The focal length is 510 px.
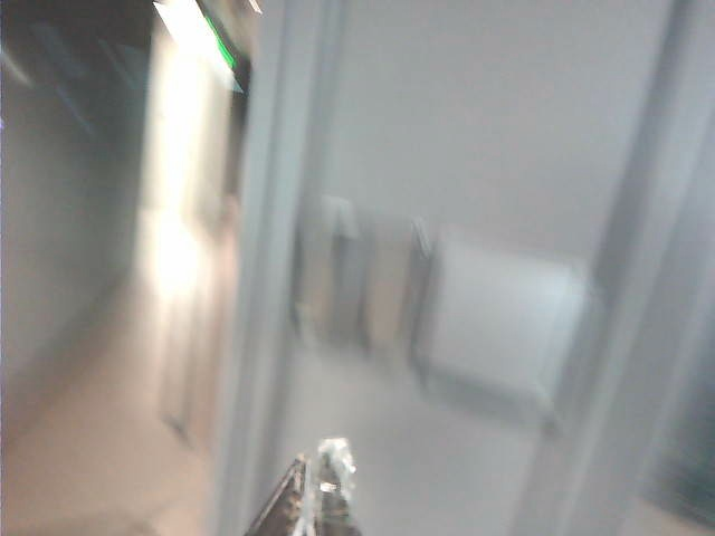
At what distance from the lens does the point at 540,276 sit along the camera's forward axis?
0.285 m

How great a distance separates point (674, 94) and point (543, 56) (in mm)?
68

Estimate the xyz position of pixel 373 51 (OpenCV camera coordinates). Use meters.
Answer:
(0.006, -0.134, 0.318)

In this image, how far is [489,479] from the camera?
327mm

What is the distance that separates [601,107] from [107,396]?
2226 millimetres

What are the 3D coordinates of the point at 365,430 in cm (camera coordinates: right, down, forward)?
(0.1, 11.8, 36.7)

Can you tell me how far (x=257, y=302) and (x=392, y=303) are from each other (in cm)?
11.1

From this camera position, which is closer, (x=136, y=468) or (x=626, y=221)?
(x=626, y=221)

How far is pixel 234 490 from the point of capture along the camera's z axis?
0.419 meters

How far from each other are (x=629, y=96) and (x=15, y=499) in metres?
2.045

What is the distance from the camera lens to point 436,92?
305 millimetres

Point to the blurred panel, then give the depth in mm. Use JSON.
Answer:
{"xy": [447, 312], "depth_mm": 309}

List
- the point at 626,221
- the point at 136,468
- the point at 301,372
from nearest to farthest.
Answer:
1. the point at 626,221
2. the point at 301,372
3. the point at 136,468

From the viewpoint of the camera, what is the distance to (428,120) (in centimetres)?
30.9

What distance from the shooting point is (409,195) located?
0.320 metres

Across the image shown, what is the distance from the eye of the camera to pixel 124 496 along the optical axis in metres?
1.797

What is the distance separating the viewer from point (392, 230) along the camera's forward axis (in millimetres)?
326

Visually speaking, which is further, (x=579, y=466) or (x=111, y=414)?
(x=111, y=414)
